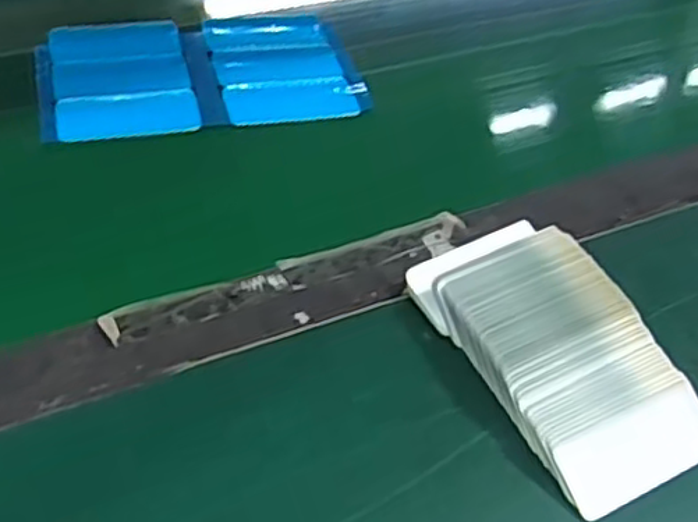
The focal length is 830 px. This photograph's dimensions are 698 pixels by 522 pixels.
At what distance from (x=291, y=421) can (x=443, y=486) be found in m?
0.07

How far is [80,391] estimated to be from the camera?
0.36 meters

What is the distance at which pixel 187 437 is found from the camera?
35.4cm

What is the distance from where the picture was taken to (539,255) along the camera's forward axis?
414 mm

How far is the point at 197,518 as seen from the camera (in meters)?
0.33

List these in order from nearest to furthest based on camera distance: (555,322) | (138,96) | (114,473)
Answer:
(114,473), (555,322), (138,96)

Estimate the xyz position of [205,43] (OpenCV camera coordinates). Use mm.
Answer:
(-98, -149, 574)

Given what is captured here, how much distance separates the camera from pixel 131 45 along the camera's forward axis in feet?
1.82

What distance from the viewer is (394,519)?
34.2 cm

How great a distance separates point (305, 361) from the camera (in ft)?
1.28

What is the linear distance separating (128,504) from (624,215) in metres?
0.33

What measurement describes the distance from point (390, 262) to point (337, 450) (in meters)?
0.12

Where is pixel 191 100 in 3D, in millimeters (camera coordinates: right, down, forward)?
(-98, -100, 521)

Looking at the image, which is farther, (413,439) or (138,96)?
(138,96)

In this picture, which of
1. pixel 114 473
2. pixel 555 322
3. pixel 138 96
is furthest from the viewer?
pixel 138 96

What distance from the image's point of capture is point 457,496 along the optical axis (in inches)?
13.92

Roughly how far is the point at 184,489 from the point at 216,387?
5.3 centimetres

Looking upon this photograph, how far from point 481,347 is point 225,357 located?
4.74 inches

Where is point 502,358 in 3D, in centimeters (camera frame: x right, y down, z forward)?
(7.0, 4.4, 37.3)

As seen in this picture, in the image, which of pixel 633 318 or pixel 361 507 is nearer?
pixel 361 507

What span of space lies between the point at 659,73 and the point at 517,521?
6.854 ft

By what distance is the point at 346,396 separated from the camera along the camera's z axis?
0.38 metres

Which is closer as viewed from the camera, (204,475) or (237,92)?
(204,475)
